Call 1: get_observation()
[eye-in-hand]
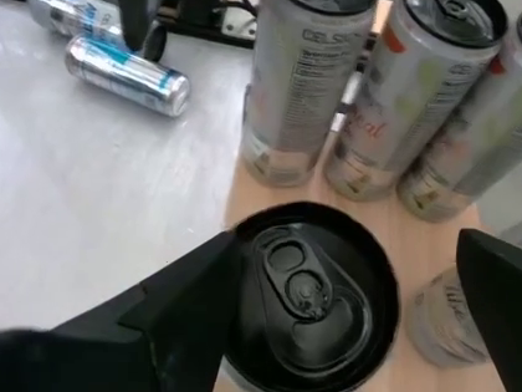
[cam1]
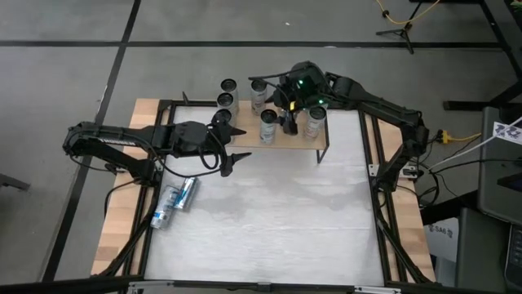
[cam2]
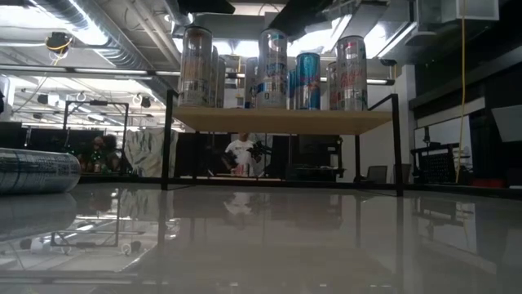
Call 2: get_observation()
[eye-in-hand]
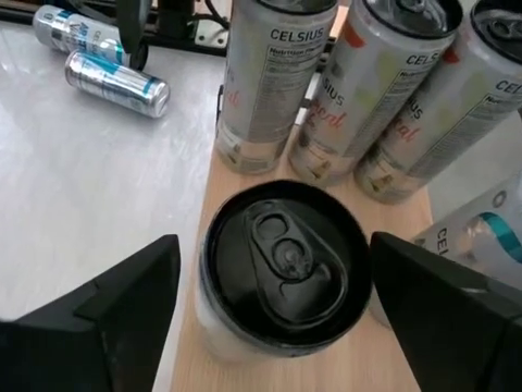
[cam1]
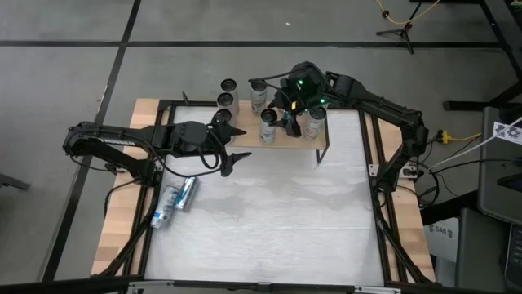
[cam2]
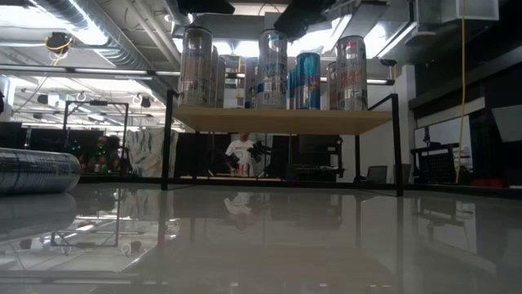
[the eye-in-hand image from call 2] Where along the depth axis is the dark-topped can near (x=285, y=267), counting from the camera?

The distance between the lens and the dark-topped can near (x=285, y=267) is 0.116m.

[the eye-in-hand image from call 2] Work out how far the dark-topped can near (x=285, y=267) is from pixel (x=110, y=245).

distance from the dark-topped can near (x=285, y=267) to pixel (x=110, y=245) is roughly 0.345m

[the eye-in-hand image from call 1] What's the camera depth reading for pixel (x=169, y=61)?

The depth of pixel (x=169, y=61) is 0.556m.

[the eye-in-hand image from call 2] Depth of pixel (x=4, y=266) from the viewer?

Pixel (x=4, y=266) sits 0.373m from the camera.

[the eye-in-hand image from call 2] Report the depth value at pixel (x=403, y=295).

The photo places pixel (x=403, y=295) at a depth of 0.089m.

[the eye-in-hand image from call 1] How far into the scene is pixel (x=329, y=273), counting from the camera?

In camera coordinates, pixel (x=329, y=273) has a depth of 0.118m.

